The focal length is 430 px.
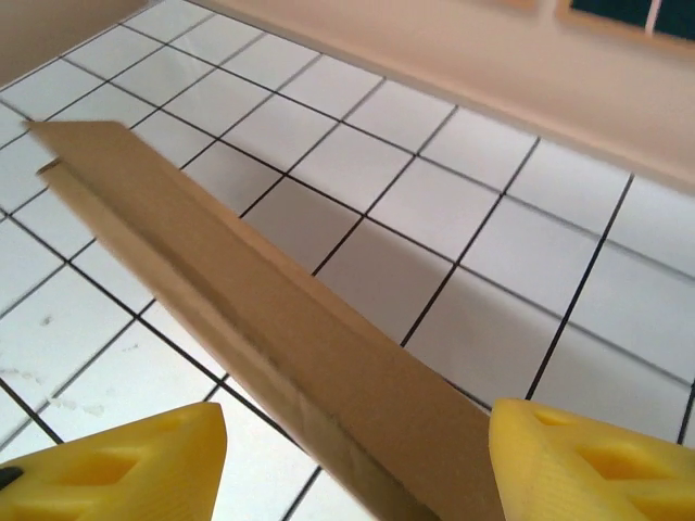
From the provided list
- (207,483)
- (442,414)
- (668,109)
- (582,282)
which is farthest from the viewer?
(668,109)

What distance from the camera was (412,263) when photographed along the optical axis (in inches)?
15.25

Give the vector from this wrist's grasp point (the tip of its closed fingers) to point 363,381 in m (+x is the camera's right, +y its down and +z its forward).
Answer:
(0.004, 0.009, 0.068)

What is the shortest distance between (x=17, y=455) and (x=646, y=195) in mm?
583

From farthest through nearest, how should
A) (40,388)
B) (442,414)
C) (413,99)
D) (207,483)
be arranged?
(413,99), (40,388), (442,414), (207,483)

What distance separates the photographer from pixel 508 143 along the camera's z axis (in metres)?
0.466

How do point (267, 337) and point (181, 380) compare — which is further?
point (181, 380)

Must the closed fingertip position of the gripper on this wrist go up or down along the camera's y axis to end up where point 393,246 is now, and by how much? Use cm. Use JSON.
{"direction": "up", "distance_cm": 5.1}

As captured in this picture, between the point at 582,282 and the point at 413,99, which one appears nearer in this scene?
the point at 582,282

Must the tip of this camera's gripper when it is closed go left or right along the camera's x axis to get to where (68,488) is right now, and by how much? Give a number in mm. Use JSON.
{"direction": "left", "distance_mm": 41}

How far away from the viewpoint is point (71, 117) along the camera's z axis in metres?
0.511

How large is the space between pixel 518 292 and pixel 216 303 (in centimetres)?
28.3

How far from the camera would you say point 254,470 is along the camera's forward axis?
0.977ft

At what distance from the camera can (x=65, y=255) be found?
0.401 meters

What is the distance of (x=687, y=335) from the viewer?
0.342m

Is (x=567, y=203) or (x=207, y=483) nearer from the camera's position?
(x=207, y=483)

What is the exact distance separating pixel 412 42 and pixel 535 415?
0.536m

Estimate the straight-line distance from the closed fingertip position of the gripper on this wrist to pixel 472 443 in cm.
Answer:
8.2

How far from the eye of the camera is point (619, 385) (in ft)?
1.059

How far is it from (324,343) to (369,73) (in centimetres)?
46.4

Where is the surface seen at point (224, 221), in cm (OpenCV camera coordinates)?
(-6.0, -2.1, 20.9)

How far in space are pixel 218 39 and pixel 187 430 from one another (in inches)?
25.20

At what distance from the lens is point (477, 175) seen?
0.442 meters

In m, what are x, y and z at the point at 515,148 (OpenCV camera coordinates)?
(0.182, -0.127, 0.462)

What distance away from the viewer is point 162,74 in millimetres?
554

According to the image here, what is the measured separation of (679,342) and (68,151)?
0.442 m

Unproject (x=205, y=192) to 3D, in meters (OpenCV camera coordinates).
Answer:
(-0.074, -0.038, 0.224)
